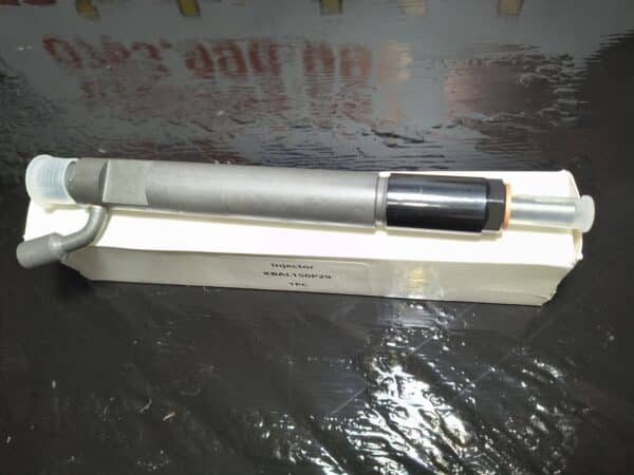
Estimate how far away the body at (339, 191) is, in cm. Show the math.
Edges: (27, 174), (575, 212)
True size ≈ 23.1 cm
Apparent size = √((575 - 27)² + (212 - 174)²) = 549 px
Focal length ≈ 480 px
Depth = focal length · true size / apparent size = 480 · 23.1 / 549 = 20.2 cm
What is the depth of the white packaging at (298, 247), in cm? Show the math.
Edges: (21, 236), (582, 236)
True size ≈ 27.1 cm
Apparent size = 582 - 21 = 561 px
Depth = focal length · true size / apparent size = 480 · 27.1 / 561 = 23.2 cm
